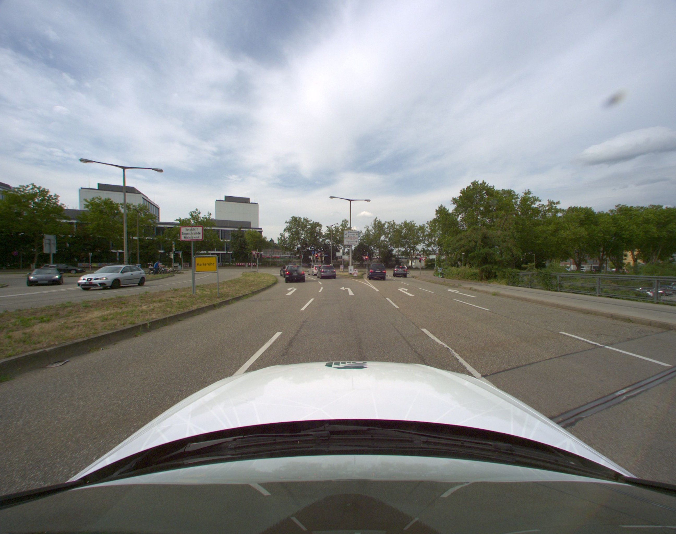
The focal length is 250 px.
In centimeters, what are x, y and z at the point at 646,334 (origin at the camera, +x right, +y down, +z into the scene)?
(704, 159, 586)

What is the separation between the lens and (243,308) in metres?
9.11

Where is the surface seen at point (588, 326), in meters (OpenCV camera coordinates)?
(6.39, 1.57, 6.58)

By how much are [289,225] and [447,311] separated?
197 ft

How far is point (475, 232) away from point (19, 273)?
5858cm

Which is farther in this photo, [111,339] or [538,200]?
[538,200]

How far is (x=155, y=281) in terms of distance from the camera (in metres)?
21.1

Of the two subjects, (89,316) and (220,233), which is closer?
(89,316)

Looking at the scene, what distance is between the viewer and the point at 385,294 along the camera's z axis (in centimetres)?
1311

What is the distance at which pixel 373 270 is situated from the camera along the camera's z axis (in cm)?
2567

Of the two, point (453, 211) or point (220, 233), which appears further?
point (220, 233)

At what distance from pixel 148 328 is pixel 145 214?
6027 cm

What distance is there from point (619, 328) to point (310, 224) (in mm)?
60658

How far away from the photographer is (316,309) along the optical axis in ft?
28.6

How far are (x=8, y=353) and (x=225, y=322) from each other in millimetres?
3624

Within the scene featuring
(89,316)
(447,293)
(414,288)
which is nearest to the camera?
(89,316)

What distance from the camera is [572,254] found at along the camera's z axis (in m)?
59.9

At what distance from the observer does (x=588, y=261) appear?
241 ft

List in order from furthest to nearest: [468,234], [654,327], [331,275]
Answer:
1. [331,275]
2. [468,234]
3. [654,327]

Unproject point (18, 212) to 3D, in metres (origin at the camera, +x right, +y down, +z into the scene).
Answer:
(-56.53, -9.20, 44.15)

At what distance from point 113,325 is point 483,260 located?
2488cm

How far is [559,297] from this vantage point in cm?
1177

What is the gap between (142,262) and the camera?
172 feet
